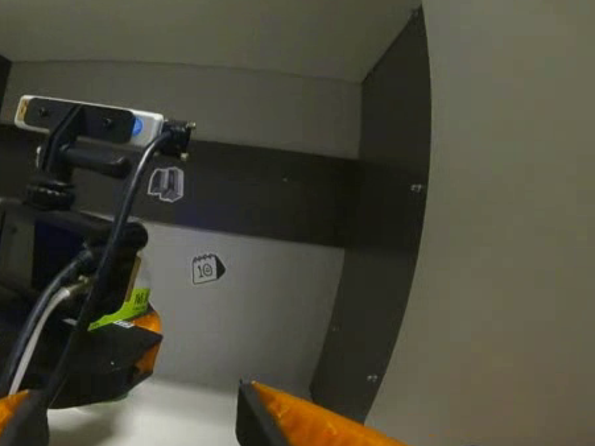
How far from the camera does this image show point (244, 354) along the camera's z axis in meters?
0.48

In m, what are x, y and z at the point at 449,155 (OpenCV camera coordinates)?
(0.088, -0.040, 0.226)

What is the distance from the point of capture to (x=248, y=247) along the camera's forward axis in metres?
0.48

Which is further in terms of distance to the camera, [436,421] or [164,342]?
[164,342]

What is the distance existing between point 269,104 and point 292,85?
4.1 cm

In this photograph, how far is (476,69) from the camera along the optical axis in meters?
0.19

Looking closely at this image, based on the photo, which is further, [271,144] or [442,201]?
[271,144]

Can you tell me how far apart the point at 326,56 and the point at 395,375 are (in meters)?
0.35

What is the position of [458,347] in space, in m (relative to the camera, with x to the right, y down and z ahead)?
(0.082, 0.064, 0.185)

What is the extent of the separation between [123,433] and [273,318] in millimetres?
229

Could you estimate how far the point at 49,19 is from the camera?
1.098ft

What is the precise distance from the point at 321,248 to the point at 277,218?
0.07m

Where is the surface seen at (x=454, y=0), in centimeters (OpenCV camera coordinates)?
(10.3, -13.3, 19.9)

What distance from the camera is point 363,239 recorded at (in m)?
0.43

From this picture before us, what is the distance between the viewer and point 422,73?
0.30 meters

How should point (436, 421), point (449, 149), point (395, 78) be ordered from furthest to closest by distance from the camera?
point (395, 78)
point (449, 149)
point (436, 421)

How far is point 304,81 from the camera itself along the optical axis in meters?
0.49

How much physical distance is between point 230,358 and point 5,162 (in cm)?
40.7

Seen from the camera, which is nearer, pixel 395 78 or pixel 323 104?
pixel 395 78

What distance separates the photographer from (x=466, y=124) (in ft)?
0.68

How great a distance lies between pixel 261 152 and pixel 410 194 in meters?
0.22

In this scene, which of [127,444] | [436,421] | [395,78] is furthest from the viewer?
[395,78]

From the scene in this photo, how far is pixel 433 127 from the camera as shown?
0.25 m
